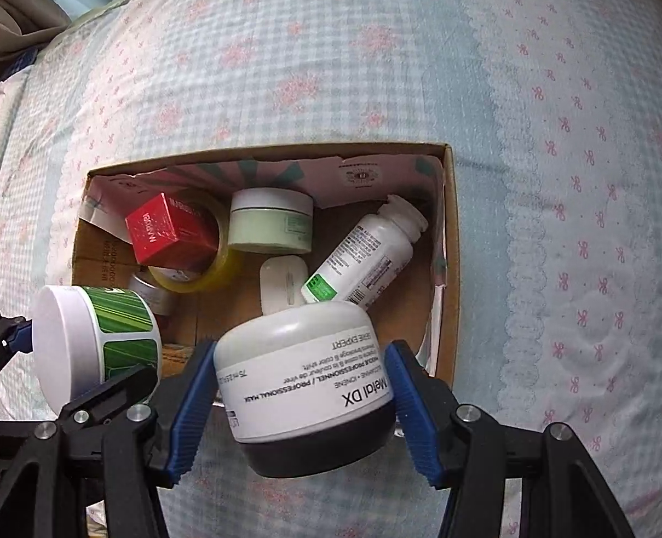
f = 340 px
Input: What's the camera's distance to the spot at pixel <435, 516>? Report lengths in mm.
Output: It's about 242 mm away.
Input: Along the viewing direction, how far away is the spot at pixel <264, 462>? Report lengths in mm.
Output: Close to 84 mm.
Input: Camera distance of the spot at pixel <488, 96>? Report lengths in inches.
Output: Its depth is about 10.6 in.
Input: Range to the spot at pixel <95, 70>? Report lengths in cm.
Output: It's about 41.0 cm away.
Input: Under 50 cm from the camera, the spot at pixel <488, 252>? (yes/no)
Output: yes
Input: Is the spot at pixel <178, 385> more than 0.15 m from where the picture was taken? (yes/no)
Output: no
